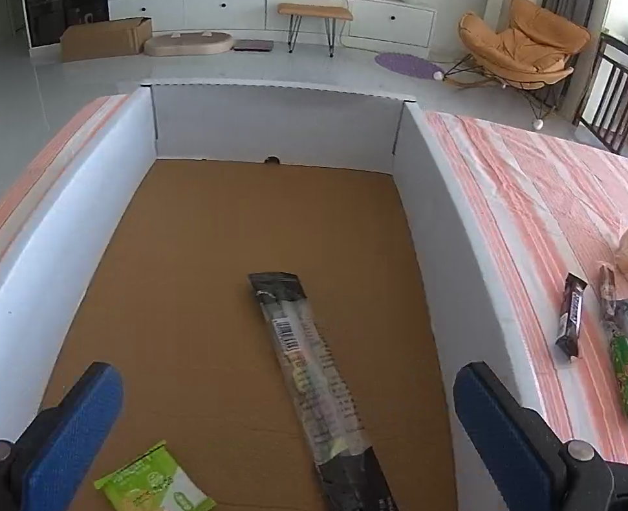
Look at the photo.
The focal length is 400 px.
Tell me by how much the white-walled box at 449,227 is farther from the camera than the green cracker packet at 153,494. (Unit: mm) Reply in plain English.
Roughly 105 mm farther from the camera.
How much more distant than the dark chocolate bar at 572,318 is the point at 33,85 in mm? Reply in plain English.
I'd say 1635 mm.
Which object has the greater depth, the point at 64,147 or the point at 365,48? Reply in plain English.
The point at 365,48 sits farther back.
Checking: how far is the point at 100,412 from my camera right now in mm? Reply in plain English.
90 mm.
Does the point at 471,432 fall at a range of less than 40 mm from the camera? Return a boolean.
False
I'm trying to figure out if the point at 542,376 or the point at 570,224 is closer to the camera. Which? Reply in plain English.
The point at 542,376 is the nearer one.
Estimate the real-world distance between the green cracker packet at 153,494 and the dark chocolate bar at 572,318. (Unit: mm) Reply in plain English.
approx 373 mm
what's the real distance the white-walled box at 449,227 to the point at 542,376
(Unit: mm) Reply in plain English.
About 154 mm, straight-line.
